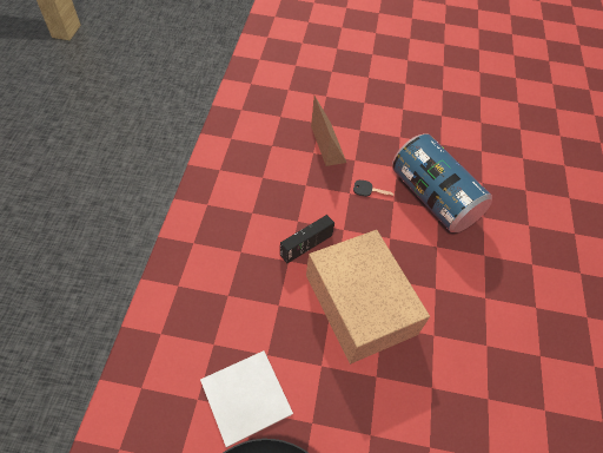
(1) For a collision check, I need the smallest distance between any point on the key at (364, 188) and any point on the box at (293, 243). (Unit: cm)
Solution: roughly 7.0 centimeters
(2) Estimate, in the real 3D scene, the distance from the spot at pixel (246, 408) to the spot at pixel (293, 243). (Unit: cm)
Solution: roughly 18.7 centimeters
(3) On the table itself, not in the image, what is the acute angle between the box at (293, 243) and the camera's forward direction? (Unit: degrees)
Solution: roughly 49°
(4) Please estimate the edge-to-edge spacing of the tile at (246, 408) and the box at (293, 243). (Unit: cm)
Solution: roughly 11.1 centimeters
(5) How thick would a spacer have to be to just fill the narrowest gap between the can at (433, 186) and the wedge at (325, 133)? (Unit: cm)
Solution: roughly 6.5 centimeters
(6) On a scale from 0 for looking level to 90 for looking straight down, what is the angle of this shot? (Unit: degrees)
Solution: roughly 56°
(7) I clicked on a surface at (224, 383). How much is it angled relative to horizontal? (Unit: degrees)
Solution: roughly 0°
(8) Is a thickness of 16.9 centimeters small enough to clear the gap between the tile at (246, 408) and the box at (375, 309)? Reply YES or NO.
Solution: NO
